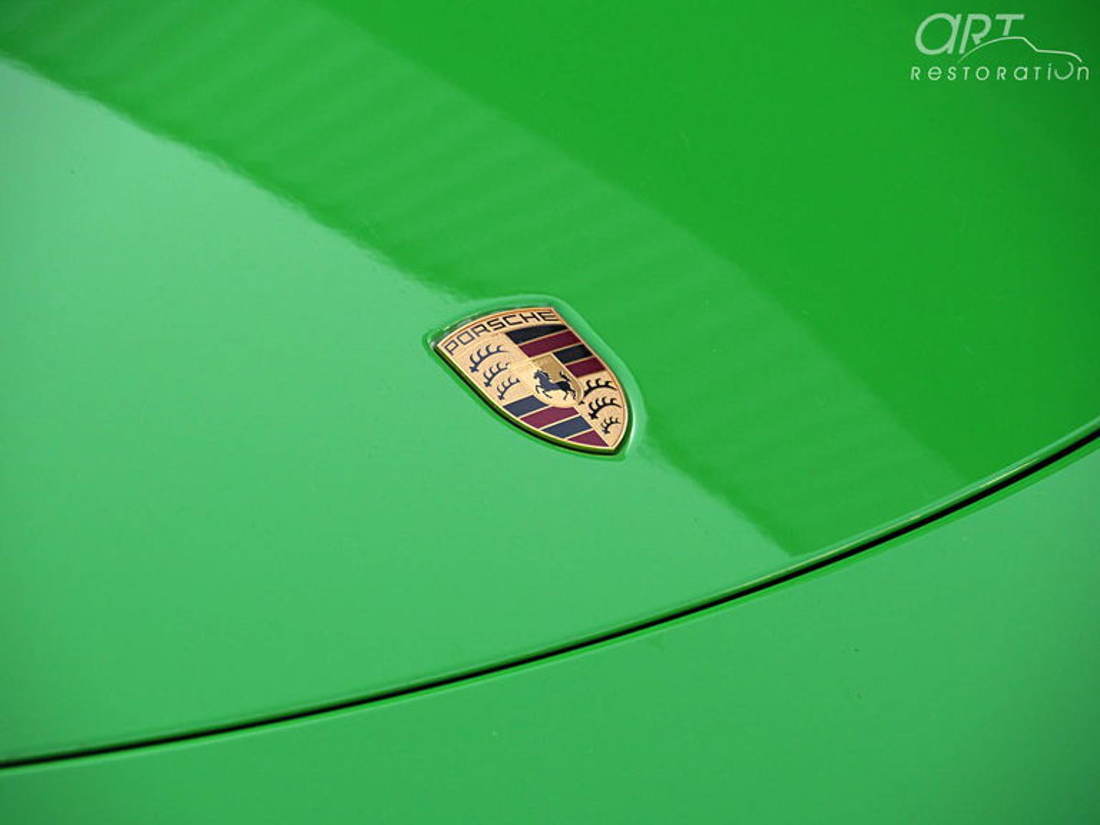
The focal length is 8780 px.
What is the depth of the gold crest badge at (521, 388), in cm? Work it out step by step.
Opposite edges: (481, 314), (615, 453)
True span ≈ 6.1 cm
Span in pixels = sqrt((615 - 481)^2 + (453 - 314)^2) = 193 px
Distance = focal length * true span / span in pixels = 8780 * 6.1 / 193 = 277.5 cm
